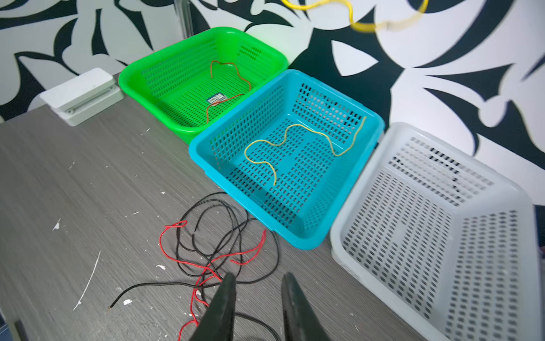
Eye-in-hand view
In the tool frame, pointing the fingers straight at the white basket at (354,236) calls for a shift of 18.0 cm to the right and 18.8 cm down.
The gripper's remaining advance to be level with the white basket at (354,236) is 22.4 cm.
